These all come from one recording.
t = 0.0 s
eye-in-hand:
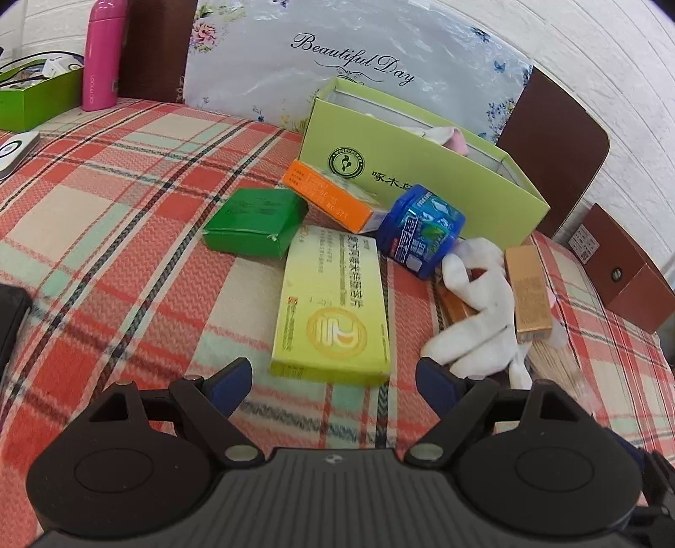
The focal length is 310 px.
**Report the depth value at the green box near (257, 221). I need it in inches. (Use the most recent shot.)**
Approximately 8.0 inches.

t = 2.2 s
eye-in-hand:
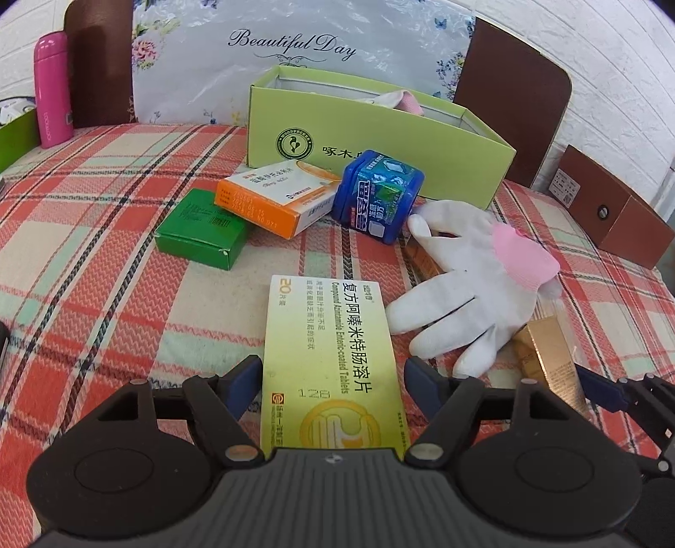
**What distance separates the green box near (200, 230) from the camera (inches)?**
Approximately 7.8 inches.

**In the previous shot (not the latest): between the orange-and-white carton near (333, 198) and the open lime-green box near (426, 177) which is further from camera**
The open lime-green box.

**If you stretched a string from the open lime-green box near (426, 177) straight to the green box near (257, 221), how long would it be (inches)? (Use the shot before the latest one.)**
Approximately 7.1 inches.

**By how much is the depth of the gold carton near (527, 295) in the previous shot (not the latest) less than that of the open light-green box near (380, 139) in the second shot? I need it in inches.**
2.4 inches.

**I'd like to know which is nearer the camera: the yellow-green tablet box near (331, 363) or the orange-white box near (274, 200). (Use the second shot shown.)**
The yellow-green tablet box.

